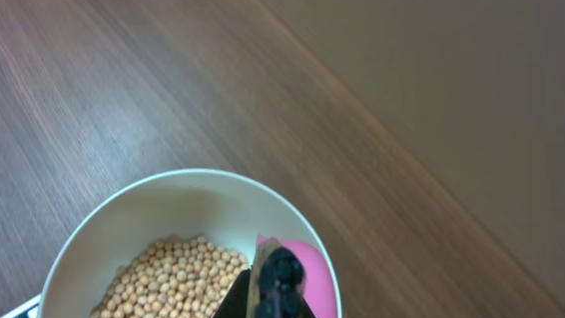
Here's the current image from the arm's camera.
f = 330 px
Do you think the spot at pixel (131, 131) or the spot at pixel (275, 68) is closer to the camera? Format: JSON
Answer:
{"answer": "spot at pixel (131, 131)"}
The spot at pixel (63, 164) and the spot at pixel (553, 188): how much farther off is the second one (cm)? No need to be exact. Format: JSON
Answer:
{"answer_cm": 5}
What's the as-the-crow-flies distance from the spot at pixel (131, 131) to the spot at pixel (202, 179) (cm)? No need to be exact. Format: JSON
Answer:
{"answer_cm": 16}
